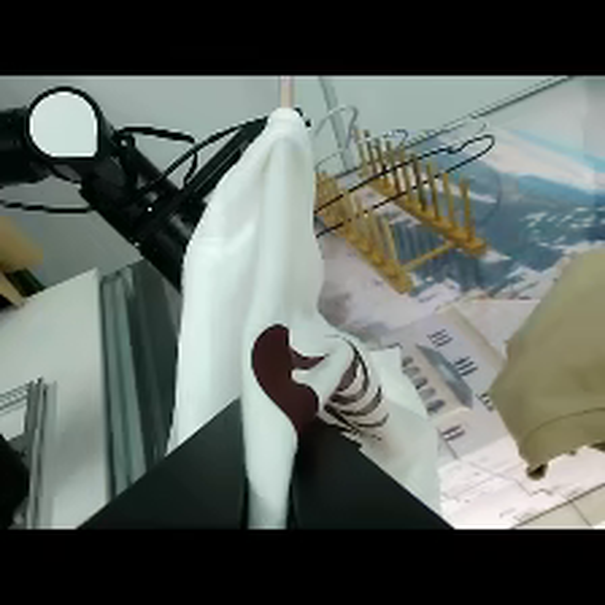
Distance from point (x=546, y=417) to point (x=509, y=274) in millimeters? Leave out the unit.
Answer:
301
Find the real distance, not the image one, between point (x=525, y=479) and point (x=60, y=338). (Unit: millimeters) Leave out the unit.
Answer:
761
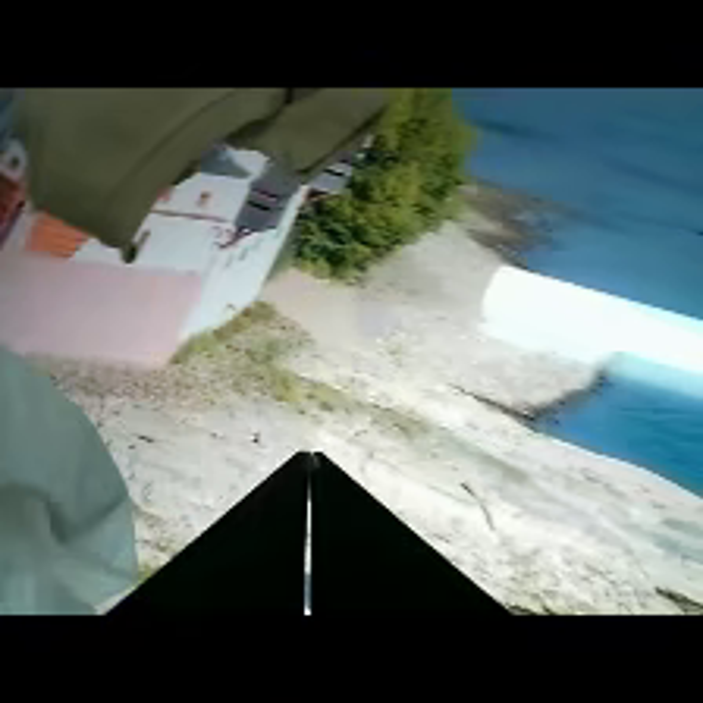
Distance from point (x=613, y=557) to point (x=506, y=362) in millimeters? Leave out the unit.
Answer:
133
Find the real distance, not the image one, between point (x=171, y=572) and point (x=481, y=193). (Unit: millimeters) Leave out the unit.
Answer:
418
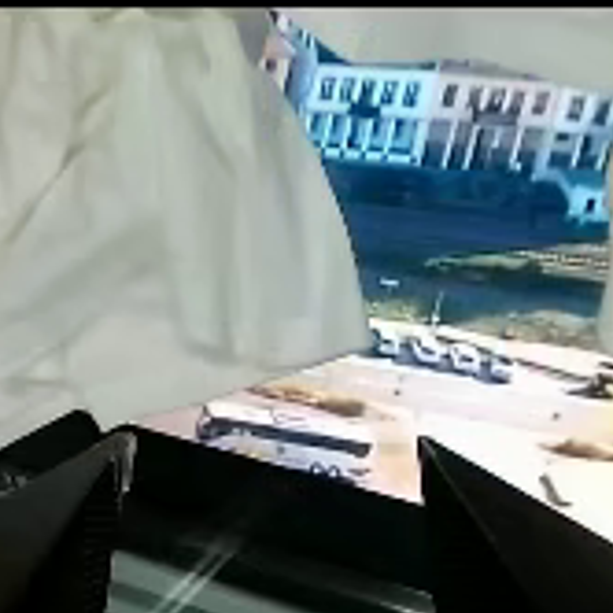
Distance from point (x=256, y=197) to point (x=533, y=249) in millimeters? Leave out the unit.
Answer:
111
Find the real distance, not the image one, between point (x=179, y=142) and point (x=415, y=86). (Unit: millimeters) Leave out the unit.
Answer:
97
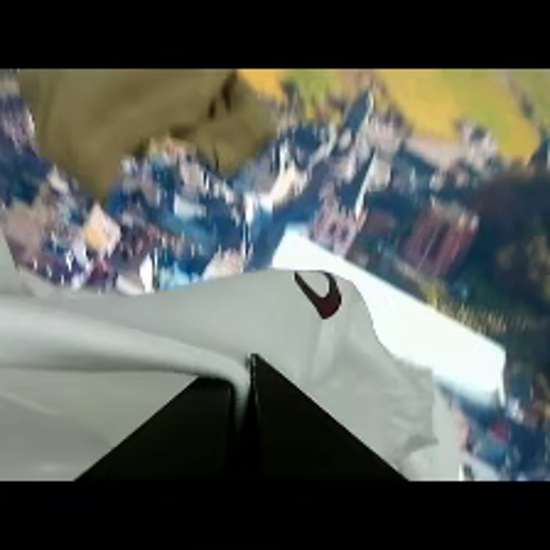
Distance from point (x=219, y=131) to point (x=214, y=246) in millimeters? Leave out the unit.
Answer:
154
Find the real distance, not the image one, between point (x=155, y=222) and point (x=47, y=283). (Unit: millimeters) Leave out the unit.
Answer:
140
